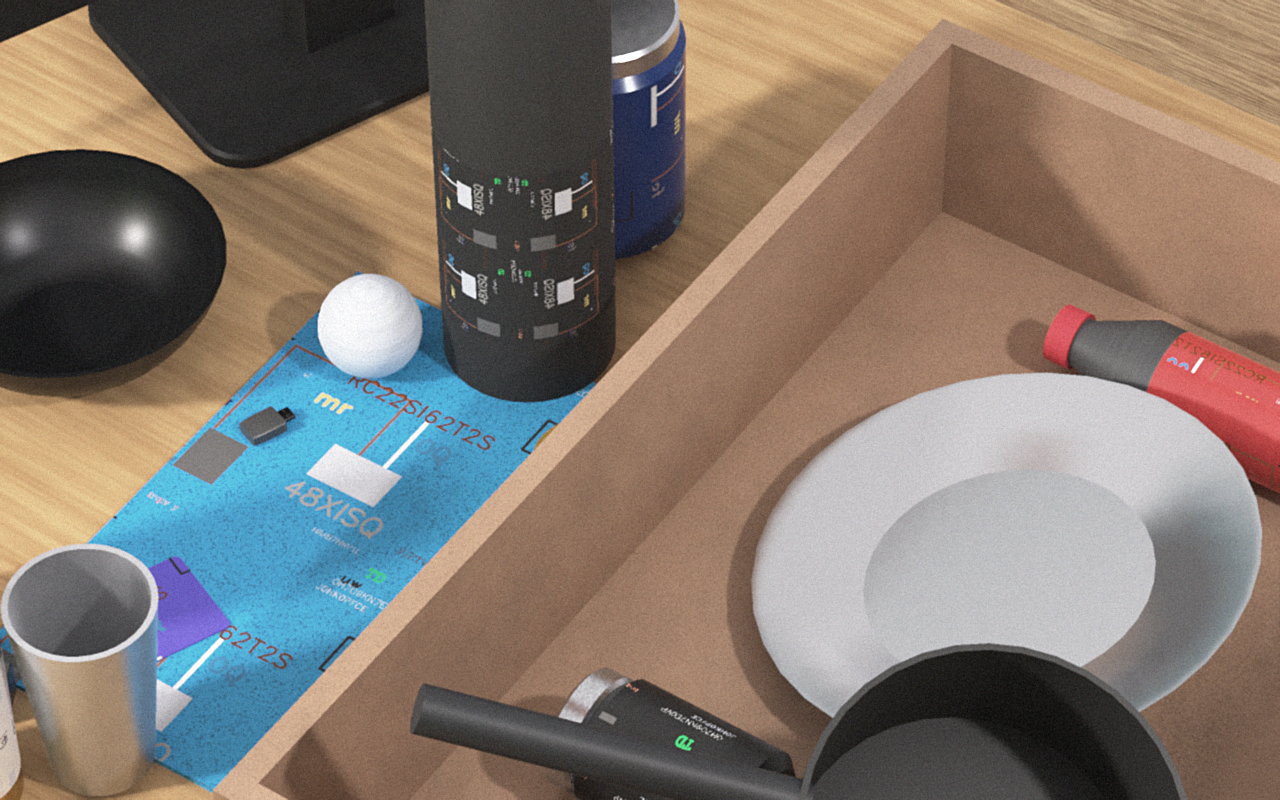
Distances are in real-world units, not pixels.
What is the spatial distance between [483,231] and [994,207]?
0.30 metres

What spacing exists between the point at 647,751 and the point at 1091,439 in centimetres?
37.5

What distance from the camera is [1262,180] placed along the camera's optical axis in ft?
6.99

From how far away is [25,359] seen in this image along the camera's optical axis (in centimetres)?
221.0

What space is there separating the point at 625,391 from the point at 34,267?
1.253 feet

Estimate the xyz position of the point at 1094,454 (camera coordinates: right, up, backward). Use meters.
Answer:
(0.219, -0.026, -2.106)

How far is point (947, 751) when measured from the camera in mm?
1953

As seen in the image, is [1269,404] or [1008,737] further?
[1269,404]

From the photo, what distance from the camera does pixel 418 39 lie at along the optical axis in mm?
2368

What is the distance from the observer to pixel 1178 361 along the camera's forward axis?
213.2cm

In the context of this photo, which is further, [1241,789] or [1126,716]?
[1241,789]

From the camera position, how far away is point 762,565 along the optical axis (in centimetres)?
208.5

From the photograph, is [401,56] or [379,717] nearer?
[379,717]

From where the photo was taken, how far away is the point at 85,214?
2.26m

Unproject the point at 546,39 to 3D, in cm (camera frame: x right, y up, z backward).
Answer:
(-4.3, 16.7, -202.0)

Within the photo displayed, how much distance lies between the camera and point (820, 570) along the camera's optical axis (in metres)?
2.09

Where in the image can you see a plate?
(1010, 538)

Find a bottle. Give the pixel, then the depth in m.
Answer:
(1180, 379), 2.129 m

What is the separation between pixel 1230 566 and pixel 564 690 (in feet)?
1.04
